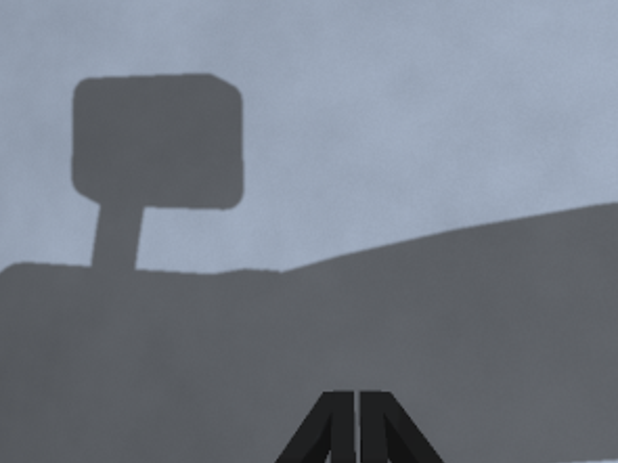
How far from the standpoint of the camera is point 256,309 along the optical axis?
0.21 metres

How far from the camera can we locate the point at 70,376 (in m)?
0.24

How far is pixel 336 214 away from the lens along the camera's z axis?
0.21 m

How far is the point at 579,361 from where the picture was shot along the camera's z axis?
0.574ft

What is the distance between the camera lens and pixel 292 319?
0.689ft

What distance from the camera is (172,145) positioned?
0.24 m

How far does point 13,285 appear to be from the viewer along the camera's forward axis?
257mm

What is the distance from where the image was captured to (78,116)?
0.26 meters
